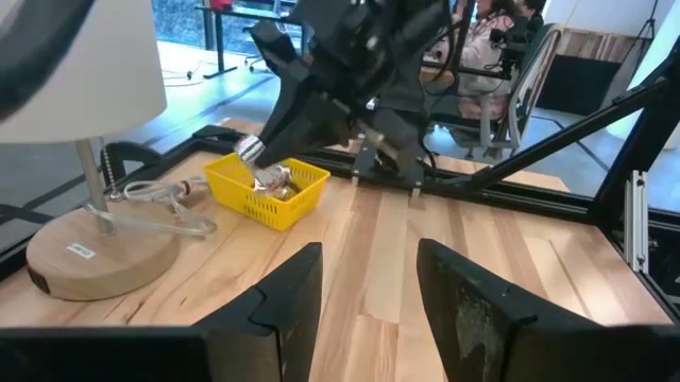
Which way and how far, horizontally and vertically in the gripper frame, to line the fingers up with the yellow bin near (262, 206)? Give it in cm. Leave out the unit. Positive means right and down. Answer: [-11.7, 11.7]
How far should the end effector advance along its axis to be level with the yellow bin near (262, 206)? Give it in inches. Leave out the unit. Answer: 13.0
